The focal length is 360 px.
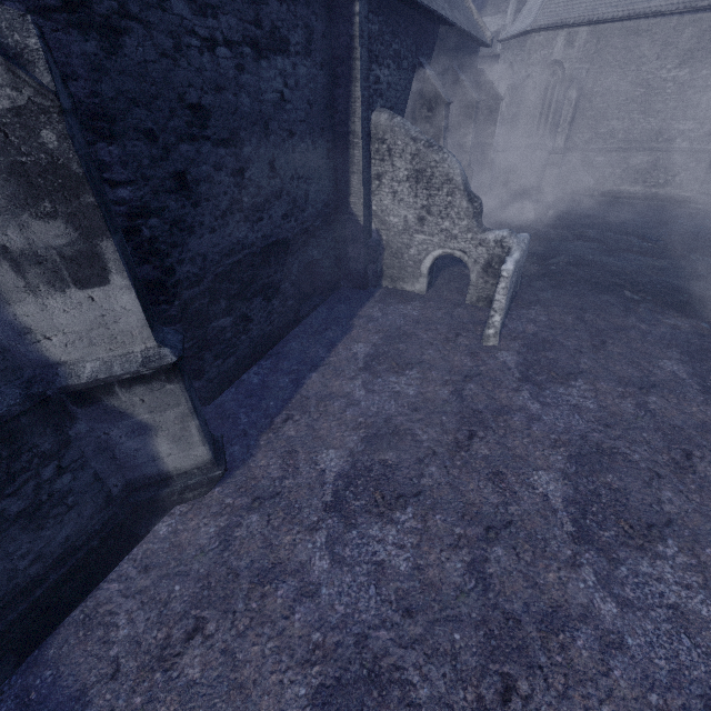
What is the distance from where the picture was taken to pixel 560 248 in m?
13.7

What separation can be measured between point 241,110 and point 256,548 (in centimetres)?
701

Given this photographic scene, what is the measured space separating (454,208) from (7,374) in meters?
9.09

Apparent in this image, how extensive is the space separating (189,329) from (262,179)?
330 cm

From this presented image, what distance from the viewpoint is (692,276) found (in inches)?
440

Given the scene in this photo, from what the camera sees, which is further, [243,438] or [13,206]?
[243,438]

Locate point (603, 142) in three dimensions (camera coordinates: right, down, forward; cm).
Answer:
(1322, -1132, 1892)

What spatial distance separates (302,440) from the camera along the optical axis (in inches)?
245

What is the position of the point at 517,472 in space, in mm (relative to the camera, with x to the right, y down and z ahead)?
(2511, 1821, 5523)

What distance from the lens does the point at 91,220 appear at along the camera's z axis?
3352 mm

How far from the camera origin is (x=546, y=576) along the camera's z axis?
431 centimetres

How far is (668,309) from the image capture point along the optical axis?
31.2 ft

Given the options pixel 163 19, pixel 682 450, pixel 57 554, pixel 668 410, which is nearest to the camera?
pixel 57 554

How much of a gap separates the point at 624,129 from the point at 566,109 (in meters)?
3.16

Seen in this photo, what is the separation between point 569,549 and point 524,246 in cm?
708

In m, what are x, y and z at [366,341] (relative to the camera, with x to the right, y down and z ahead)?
(0.26, -0.34, 8.77)

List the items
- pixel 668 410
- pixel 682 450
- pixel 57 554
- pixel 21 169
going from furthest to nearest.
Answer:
pixel 668 410 > pixel 682 450 > pixel 57 554 > pixel 21 169

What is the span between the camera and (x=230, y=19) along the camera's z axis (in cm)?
561

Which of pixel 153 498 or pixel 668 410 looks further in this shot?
pixel 668 410

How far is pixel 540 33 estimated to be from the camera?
722 inches

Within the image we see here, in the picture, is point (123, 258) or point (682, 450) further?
point (682, 450)

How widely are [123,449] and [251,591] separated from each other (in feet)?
7.92

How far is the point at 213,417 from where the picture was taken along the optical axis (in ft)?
22.3
